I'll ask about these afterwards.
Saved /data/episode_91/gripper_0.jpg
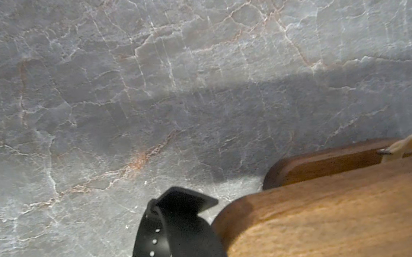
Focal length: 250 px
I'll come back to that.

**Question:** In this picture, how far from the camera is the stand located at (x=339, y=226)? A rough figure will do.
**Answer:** 12 cm

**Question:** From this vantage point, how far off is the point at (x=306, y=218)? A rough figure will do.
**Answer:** 11 cm

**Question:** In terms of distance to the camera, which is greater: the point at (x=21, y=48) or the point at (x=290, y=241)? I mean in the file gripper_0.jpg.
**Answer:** The point at (x=21, y=48)

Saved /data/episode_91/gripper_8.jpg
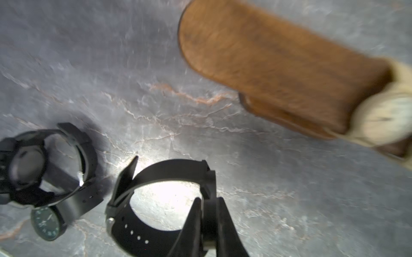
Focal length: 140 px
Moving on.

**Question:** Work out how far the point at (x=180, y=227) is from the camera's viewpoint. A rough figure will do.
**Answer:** 17 cm

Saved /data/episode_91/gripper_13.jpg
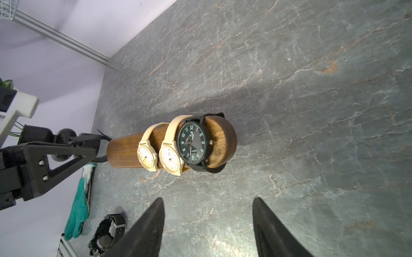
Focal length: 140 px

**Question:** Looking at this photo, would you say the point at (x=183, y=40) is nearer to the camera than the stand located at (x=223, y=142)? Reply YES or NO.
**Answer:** NO

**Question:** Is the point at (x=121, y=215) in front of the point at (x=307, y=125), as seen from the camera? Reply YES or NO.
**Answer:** NO

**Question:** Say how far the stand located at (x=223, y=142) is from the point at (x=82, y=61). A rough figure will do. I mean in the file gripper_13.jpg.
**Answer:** 83 cm

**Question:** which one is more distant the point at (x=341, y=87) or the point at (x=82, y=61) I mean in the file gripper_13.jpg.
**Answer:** The point at (x=82, y=61)

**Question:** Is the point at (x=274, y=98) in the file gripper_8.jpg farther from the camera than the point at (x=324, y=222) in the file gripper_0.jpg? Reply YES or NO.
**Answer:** NO

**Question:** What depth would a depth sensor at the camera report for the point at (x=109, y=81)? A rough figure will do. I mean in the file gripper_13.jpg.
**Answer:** 60 cm

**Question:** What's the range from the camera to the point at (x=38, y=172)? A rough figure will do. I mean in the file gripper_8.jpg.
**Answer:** 15 cm

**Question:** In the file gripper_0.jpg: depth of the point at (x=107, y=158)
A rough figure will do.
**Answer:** 18 cm

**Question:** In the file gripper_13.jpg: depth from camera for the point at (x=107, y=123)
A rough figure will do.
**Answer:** 52 cm

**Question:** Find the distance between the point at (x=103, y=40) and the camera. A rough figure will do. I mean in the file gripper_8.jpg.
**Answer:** 17 cm

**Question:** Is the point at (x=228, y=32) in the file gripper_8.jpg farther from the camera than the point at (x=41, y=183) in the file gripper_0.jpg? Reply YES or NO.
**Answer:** NO

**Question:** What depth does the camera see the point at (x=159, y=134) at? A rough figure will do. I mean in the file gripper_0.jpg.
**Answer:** 19 cm

